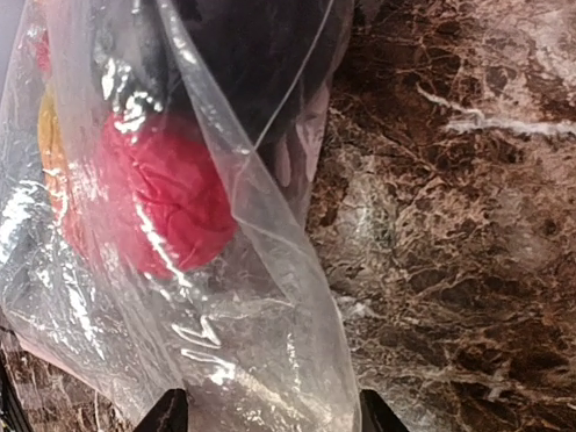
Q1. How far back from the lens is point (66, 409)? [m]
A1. The camera is 0.296 m from point (66, 409).

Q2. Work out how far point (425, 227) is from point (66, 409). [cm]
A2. Just about 34.8 cm.

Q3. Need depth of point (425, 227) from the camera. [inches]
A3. Approximately 4.8 in.

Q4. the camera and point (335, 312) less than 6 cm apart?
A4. No.

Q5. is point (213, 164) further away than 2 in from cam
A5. Yes.

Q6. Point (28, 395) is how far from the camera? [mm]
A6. 388 mm or so.

